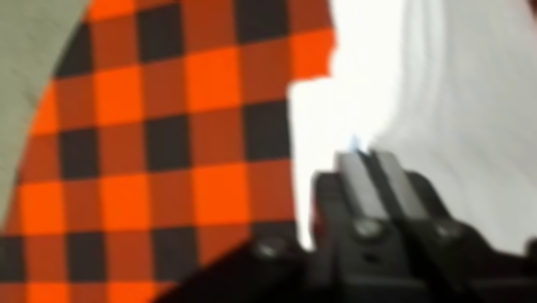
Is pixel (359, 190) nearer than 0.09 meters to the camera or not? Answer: no
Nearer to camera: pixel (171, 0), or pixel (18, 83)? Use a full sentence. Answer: Between pixel (171, 0) and pixel (18, 83), the one more in the foreground is pixel (171, 0).
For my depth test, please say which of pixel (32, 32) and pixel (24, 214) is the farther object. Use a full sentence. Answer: Between pixel (32, 32) and pixel (24, 214), the one lying at greater depth is pixel (32, 32).
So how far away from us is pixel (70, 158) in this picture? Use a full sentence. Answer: The camera is separated from pixel (70, 158) by 0.541 meters.
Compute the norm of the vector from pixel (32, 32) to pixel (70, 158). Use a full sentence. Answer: The distance from pixel (32, 32) to pixel (70, 158) is 1.112 meters.
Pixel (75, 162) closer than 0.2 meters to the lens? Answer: no
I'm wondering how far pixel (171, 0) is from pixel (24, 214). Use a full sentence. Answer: distance from pixel (24, 214) to pixel (171, 0) is roughly 0.224 meters
